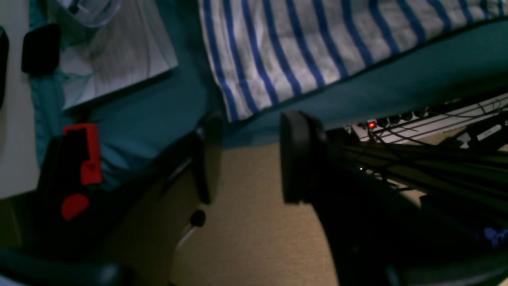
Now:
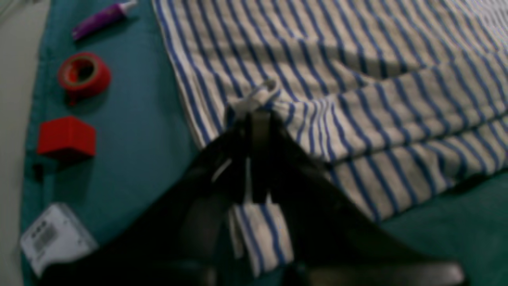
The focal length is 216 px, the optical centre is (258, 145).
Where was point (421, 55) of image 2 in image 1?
out of view
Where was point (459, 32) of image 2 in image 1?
out of view
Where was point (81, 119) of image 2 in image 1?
out of view
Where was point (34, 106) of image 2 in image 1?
out of view
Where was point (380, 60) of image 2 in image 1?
out of view
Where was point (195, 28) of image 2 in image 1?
out of view
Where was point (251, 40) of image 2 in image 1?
out of view
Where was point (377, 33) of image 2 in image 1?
out of view
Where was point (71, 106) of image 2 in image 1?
out of view
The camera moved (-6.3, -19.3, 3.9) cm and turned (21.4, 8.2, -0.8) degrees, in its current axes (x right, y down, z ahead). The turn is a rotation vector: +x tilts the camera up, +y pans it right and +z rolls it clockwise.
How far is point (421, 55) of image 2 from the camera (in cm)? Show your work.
Same point in image 1: out of view, so can't triangulate
Depth ≈ 23.7 cm
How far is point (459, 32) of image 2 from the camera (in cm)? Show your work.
Same point in image 1: out of view, so can't triangulate
Depth ≈ 24.4 cm
